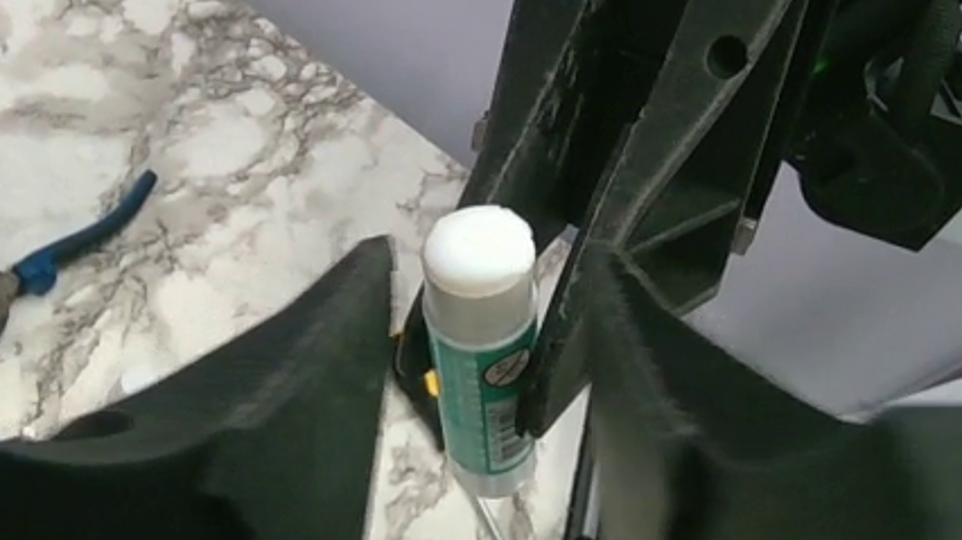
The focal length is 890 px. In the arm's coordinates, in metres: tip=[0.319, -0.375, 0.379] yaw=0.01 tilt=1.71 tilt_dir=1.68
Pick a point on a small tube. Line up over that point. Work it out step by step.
Small tube: at (482, 301)
Spot straight below the gripper: (487, 260)
Error right in the image ≈ -0.001 m
Error up in the image ≈ -0.011 m
Image right, in the arm's axes = (cos(yaw), sin(yaw)) = (cos(0.01), sin(0.01)) = (1.000, 0.010)
Image up, in the arm's axes = (-sin(yaw), cos(yaw)) = (-0.010, 1.000)
Move = error right × image right + error up × image up = -0.001 × (1.000, 0.010) + (-0.011) × (-0.010, 1.000) = (-0.001, -0.011) m
Target = tip + move = (0.319, -0.375) + (-0.001, -0.011) = (0.318, -0.386) m
Length of the move = √((-0.001)² + (-0.011)²) = 0.011 m
Lined up before moving (within 0.02 m)? 0.011 < 0.02, so yes
